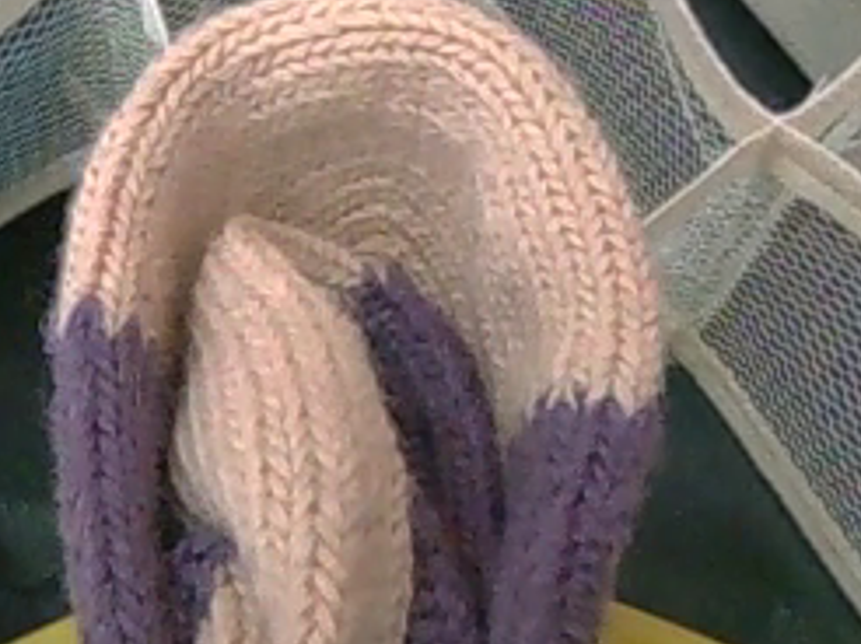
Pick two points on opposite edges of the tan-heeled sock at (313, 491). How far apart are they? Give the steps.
True span ≈ 3.0 cm
Endpoints: (57, 491), (642, 491)
Apparent span = 642 − 57 = 585 px
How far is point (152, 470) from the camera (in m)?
0.07
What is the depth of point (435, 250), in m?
0.09
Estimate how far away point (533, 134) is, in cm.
7.8
